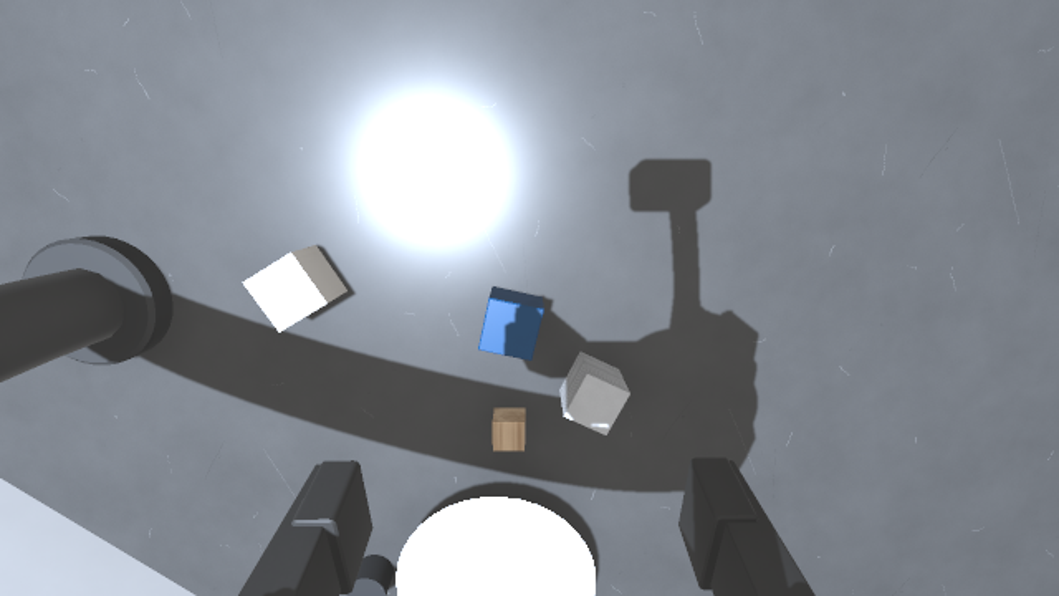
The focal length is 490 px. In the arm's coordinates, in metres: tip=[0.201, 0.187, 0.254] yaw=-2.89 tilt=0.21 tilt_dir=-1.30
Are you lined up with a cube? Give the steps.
Cube: at (512, 323)
Going straight down, the gripper lands at: (526, 290)
Gap right in the image ≈ -0.010 m
Gap up in the image ≈ -0.014 m
Image right, in the arm's axes = (cos(yaw), sin(yaw)) = (cos(-2.89), sin(-2.89)) = (-0.969, -0.249)
Image up, in the arm's axes = (-sin(yaw), cos(yaw)) = (0.249, -0.969)
Move = gap right × image right + gap up × image up = -0.010 × (-0.969, -0.249) + (-0.014) × (0.249, -0.969) = (0.006, 0.016) m
Target = tip + move = (0.201, 0.187) + (0.006, 0.016) = (0.207, 0.203) m
Distance to move = √(0.006² + 0.016²) = 0.017 m
Lined up (within 0.02 m)? 0.017 < 0.02, so yes
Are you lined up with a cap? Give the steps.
Cap: at (373, 576)
Going straight down, the gripper lands at: (526, 290)
Gap right in the image ≈ -0.122 m
Gap up in the image ≈ -0.225 m
Image right, in the arm's axes = (cos(yaw), sin(yaw)) = (cos(-2.89), sin(-2.89)) = (-0.969, -0.249)
Image up, in the arm's axes = (-sin(yaw), cos(yaw)) = (0.249, -0.969)
Move = gap right × image right + gap up × image up = -0.122 × (-0.969, -0.249) + (-0.225) × (0.249, -0.969) = (0.062, 0.248) m
Target = tip + move = (0.201, 0.187) + (0.062, 0.248) = (0.263, 0.435) m
Distance to move = √(0.062² + 0.248²) = 0.256 m
Lined up (within 0.02 m)? 0.256 ≥ 0.02, so no
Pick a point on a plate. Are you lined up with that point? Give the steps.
Plate: at (495, 553)
Going straight down, the gripper lands at: (526, 290)
Gap right in the image ≈ -0.027 m
Gap up in the image ≈ -0.220 m
Image right, in the arm's axes = (cos(yaw), sin(yaw)) = (cos(-2.89), sin(-2.89)) = (-0.969, -0.249)
Image up, in the arm's axes = (-sin(yaw), cos(yaw)) = (0.249, -0.969)
Move = gap right × image right + gap up × image up = -0.027 × (-0.969, -0.249) + (-0.220) × (0.249, -0.969) = (-0.029, 0.220) m
Target = tip + move = (0.201, 0.187) + (-0.029, 0.220) = (0.172, 0.407) m
Distance to move = √((-0.029)² + 0.220²) = 0.222 m
Lined up (within 0.02 m)? 0.222 ≥ 0.02, so no
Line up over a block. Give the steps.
Block: at (593, 393)
Going straight down, the gripper lands at: (526, 290)
Gap right in the image ≈ 0.044 m
Gap up in the image ≈ -0.060 m
Image right, in the arm's axes = (cos(yaw), sin(yaw)) = (cos(-2.89), sin(-2.89)) = (-0.969, -0.249)
Image up, in the arm's axes = (-sin(yaw), cos(yaw)) = (0.249, -0.969)
Move = gap right × image right + gap up × image up = 0.044 × (-0.969, -0.249) + (-0.060) × (0.249, -0.969) = (-0.058, 0.047) m
Target = tip + move = (0.201, 0.187) + (-0.058, 0.047) = (0.143, 0.234) m
Distance to move = √((-0.058)² + 0.047²) = 0.075 m
Lined up already (within 0.02 m)? 0.075 ≥ 0.02, so no
